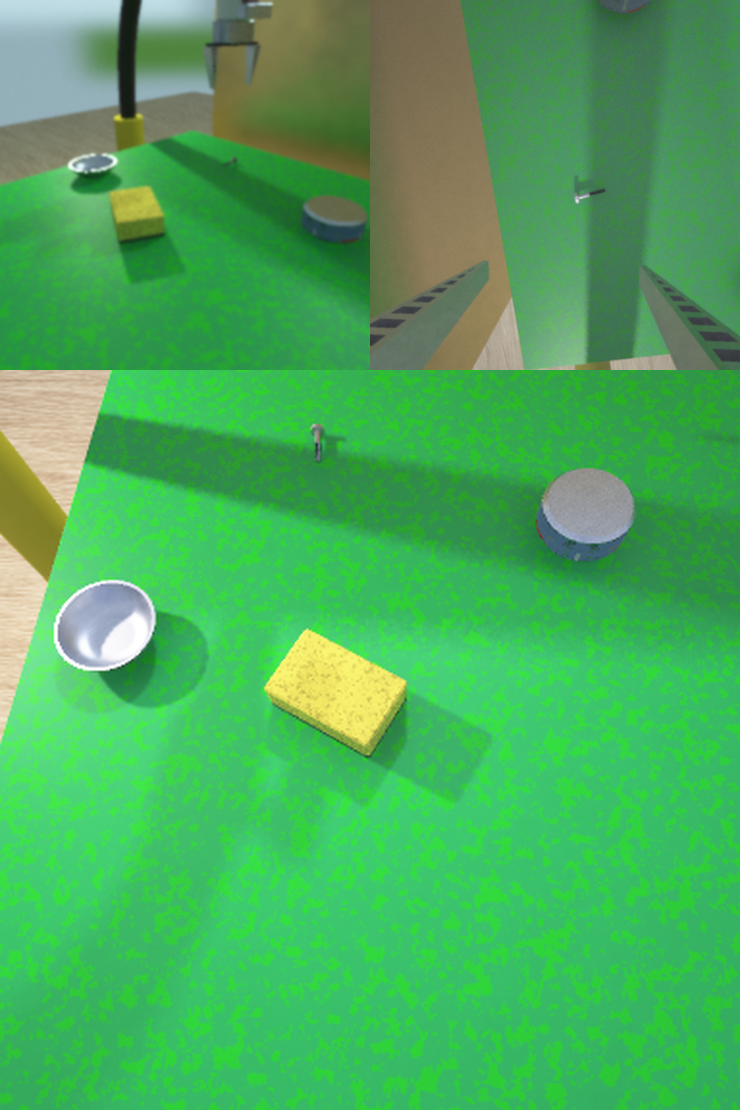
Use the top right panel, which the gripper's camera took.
1. The spot at (464, 83): less than 20 cm from camera?
No
2. depth check: the spot at (494, 313) vs the spot at (710, 36), which is farther
Answer in a sentence.
Checking the spot at (494, 313) against the spot at (710, 36), the farther from the camera turns out to be the spot at (494, 313).
3. What's the as-the-crow-flies distance from the bolt at (588, 194) to the spot at (610, 61)? Roughly is fine. Answer in a sentence.
The estimated distance from the spot at (610, 61) to the bolt at (588, 194) is 18 cm.
